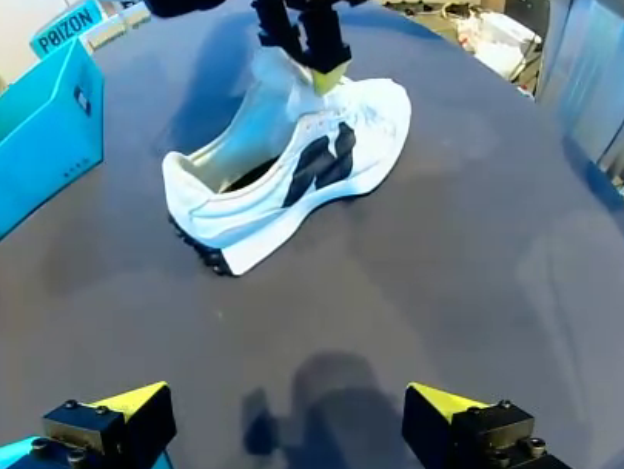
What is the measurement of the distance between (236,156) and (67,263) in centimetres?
27.2

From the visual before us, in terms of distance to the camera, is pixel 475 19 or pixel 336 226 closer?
pixel 336 226

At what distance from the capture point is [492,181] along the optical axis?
331 mm

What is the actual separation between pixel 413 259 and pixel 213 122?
323 mm

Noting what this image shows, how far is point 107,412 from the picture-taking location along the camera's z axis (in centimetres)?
6.7

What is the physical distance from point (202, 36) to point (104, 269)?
571 mm

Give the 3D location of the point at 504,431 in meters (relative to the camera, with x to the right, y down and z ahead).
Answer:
(0.051, 0.048, 0.061)

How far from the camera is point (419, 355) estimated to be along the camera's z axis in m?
0.249

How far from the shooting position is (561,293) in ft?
0.844

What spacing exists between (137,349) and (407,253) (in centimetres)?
27.7

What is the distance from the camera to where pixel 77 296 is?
1.010 feet

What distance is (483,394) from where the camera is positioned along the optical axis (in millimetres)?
224

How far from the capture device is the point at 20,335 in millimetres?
288

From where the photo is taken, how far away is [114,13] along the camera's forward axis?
4.013ft

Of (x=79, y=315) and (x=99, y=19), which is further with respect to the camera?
(x=99, y=19)

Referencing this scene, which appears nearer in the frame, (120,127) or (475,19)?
(120,127)

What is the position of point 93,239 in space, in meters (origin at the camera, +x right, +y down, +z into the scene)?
(-0.277, 0.001, 0.348)

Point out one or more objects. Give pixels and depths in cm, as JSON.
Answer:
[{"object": "shoe", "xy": [293, 158], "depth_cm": 25.3}]
